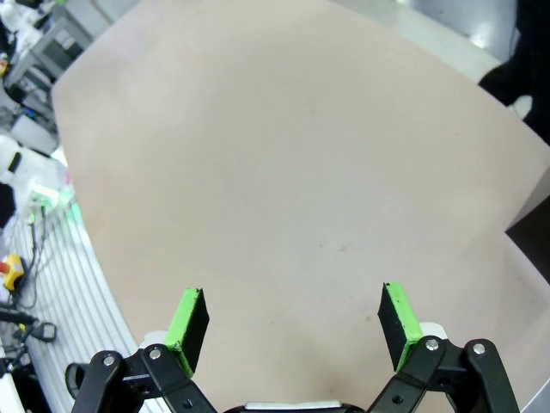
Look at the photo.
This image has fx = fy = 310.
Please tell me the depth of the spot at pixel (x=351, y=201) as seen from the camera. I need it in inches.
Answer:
14.3
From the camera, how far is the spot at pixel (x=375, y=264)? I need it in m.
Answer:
0.332
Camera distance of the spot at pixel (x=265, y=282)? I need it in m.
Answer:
0.362
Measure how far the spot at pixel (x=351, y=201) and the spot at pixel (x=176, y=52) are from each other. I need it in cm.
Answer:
47.3
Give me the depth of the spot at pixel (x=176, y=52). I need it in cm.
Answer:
56.0
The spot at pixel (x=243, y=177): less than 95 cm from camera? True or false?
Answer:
True
